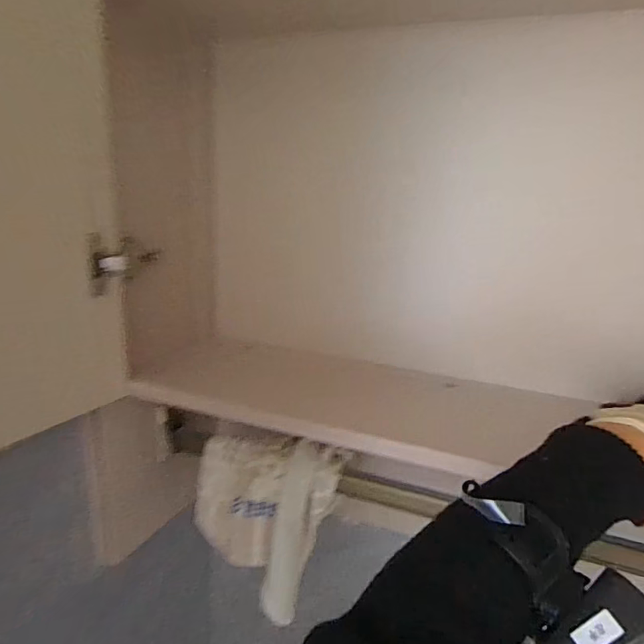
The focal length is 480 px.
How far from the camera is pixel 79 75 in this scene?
1.516 feet

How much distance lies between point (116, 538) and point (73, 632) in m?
0.137

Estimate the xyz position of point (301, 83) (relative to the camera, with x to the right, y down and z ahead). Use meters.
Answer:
(-0.026, -0.289, 0.620)

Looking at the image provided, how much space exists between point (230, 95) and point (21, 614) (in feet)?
2.189

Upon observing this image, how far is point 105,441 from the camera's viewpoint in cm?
56.0

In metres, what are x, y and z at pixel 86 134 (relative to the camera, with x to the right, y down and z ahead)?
(-0.221, -0.174, 0.471)

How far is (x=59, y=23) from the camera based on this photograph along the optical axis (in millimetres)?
443

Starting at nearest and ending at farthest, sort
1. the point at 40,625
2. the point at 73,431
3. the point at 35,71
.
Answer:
the point at 35,71
the point at 73,431
the point at 40,625

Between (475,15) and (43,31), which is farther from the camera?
(475,15)

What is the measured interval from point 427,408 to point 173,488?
39.3 centimetres

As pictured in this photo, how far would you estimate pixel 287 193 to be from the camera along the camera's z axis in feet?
2.225

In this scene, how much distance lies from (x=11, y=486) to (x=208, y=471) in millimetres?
230

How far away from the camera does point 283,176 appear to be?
67.4 centimetres

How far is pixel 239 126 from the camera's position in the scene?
64.0 cm

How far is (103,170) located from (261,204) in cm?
23.3

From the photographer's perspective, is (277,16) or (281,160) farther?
(281,160)

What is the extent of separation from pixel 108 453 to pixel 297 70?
1.692 ft

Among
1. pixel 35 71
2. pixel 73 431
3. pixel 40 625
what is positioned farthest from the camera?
pixel 40 625

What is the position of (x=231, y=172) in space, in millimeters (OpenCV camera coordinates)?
(-122, -198, 669)

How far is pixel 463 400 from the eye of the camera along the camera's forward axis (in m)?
0.553

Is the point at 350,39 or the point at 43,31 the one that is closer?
the point at 43,31

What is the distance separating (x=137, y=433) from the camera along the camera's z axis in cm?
60.5

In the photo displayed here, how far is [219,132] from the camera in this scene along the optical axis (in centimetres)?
64.4
